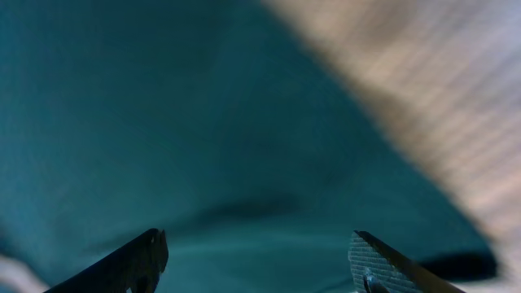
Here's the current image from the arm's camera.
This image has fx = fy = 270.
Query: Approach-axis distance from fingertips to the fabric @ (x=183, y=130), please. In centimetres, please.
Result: 9.8 centimetres
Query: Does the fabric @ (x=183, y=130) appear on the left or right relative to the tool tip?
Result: left
